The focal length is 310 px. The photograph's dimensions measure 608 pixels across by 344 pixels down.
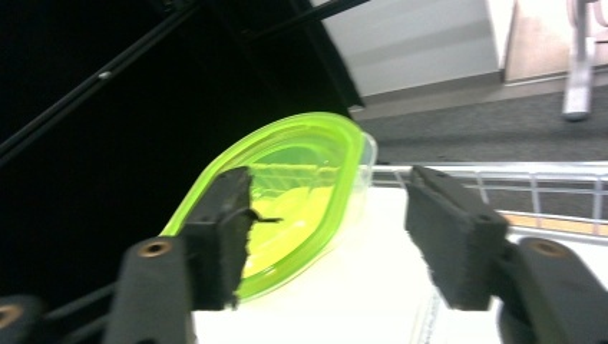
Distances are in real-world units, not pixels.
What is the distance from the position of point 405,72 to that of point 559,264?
183.2 centimetres

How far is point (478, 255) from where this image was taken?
0.070 meters

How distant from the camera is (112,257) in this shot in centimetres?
101.1

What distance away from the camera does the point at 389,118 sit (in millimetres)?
1797

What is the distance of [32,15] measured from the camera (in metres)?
0.859

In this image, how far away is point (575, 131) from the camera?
46.44 inches

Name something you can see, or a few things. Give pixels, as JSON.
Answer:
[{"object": "green lid", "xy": [294, 172]}]

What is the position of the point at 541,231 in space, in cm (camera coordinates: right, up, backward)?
(14.3, -3.6, -18.5)

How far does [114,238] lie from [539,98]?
178.4 centimetres

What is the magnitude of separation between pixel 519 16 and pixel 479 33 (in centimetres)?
60.9

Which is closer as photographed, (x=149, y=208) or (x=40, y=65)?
(x=40, y=65)

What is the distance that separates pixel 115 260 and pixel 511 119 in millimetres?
1657

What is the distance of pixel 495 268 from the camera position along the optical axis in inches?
2.74

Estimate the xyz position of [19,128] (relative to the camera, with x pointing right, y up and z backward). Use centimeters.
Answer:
(-77.2, 11.8, -84.1)

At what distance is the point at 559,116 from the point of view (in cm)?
125.3

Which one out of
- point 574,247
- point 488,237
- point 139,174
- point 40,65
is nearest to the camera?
point 488,237

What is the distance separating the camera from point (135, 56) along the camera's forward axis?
1009mm

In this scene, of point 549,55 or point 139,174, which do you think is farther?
point 549,55
